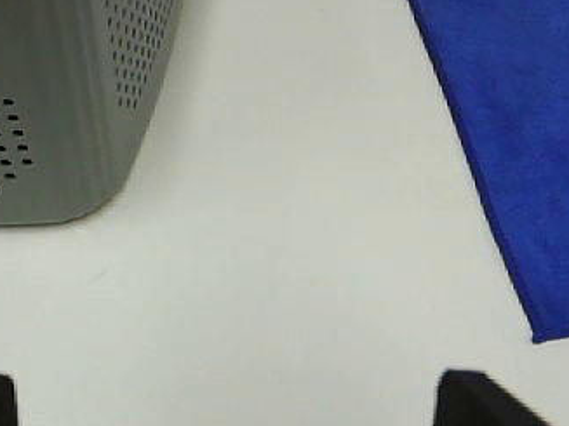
How far back from the lens is the spot at <279, 167>?
A. 24.3 centimetres
B. 48.9 centimetres
B. 48.9 centimetres
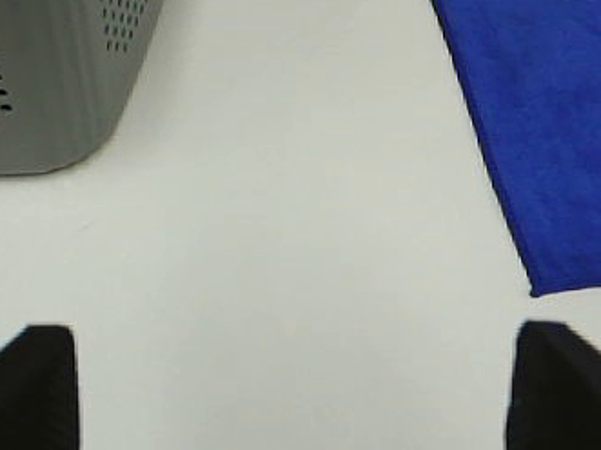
How far back from the lens is the spot at <285, 40>?
A. 110.4 centimetres
B. 24.8 centimetres
C. 11.7 centimetres
D. 52.3 centimetres
D. 52.3 centimetres
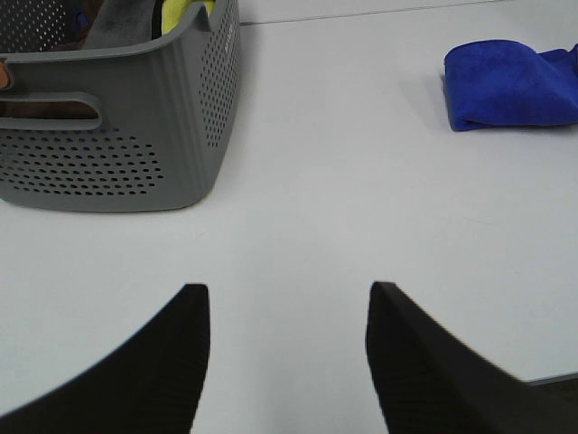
How far back from the lens is the spot at <154, 176>?
A. 24.7 centimetres
B. 41.5 centimetres
B. 41.5 centimetres
